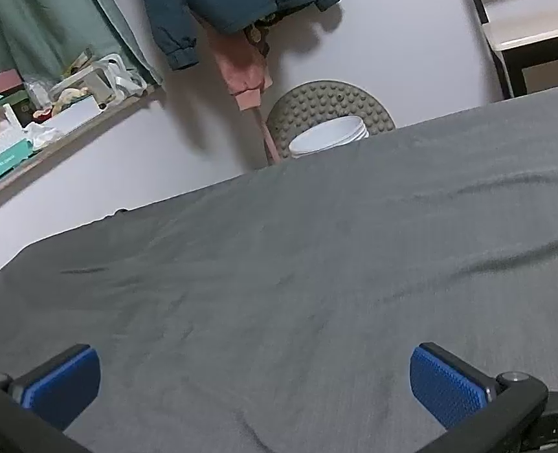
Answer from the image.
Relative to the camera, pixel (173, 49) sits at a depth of 115.8 cm.
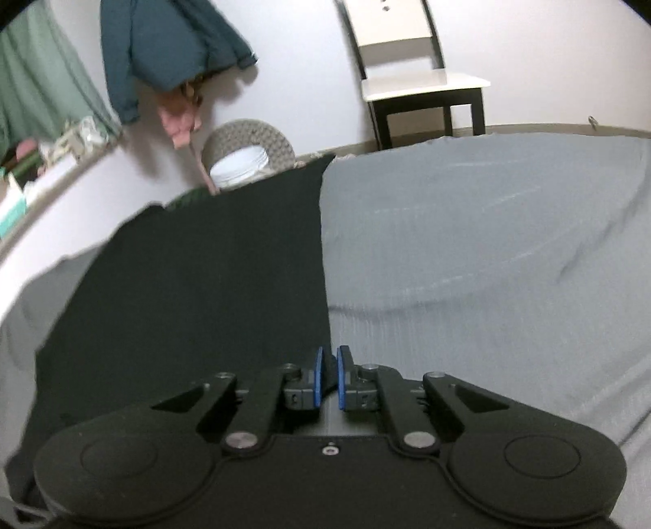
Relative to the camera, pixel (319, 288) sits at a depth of 20.5 cm.
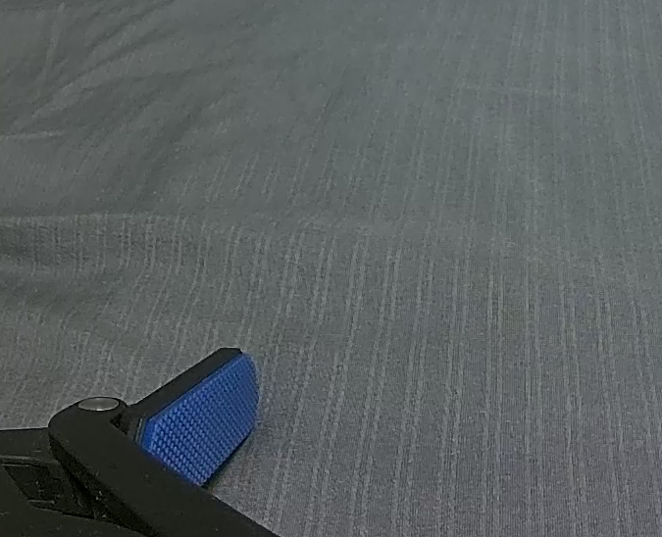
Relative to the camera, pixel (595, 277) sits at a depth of 16.9 cm.
